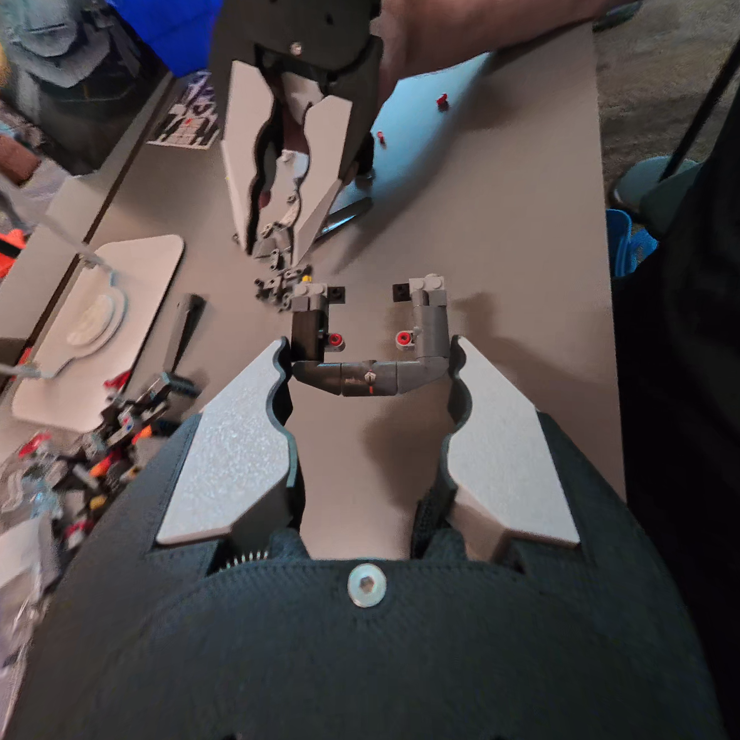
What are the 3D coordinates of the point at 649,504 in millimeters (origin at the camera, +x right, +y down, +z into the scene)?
(185, 89, 206)

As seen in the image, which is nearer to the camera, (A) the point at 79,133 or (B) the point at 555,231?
(B) the point at 555,231

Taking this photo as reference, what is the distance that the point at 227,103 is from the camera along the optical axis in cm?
18.3

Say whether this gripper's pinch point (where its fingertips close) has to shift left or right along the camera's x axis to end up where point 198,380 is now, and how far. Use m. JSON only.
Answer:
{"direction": "left", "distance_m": 0.148}

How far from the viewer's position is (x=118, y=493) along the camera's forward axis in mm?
202

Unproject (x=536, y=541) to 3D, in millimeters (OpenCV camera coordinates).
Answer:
(32, 33, 59)

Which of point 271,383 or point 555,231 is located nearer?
point 271,383

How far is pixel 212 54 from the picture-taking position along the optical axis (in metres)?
0.175

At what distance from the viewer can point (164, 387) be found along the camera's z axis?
234 mm

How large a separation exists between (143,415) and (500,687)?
0.279 meters

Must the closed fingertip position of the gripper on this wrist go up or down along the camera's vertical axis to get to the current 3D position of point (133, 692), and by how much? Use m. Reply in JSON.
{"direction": "down", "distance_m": 0.056}

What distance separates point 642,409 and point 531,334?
0.318 ft

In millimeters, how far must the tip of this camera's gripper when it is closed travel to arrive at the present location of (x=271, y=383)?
64

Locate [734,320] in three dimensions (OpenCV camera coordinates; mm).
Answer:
(188, -26, 160)

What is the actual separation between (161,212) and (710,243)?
1.686 feet

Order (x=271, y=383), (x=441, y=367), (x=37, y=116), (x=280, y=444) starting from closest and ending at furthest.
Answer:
(x=280, y=444) → (x=271, y=383) → (x=441, y=367) → (x=37, y=116)

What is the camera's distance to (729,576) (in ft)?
0.608

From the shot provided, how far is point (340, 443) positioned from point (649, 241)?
79.0 centimetres

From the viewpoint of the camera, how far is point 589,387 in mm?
170

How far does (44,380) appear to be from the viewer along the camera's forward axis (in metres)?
0.334

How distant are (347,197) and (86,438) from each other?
29.2cm

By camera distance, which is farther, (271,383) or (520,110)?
(520,110)

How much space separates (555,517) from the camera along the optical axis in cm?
6.3

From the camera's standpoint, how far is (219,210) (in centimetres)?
34.6

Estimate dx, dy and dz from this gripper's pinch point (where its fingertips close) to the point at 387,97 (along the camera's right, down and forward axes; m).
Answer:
(0.012, -0.174, 0.064)

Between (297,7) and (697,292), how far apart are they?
0.271 m

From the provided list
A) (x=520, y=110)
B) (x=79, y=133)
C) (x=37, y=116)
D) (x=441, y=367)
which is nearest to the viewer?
(x=441, y=367)
